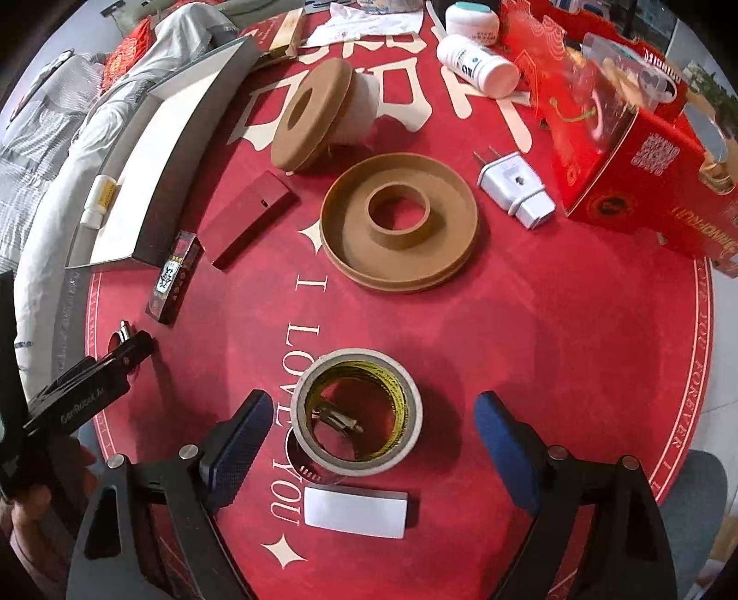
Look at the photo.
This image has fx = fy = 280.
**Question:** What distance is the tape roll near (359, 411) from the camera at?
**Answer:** 0.133 m.

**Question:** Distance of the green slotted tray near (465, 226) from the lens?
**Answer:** Green slotted tray not visible.

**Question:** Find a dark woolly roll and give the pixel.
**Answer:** No dark woolly roll in view.

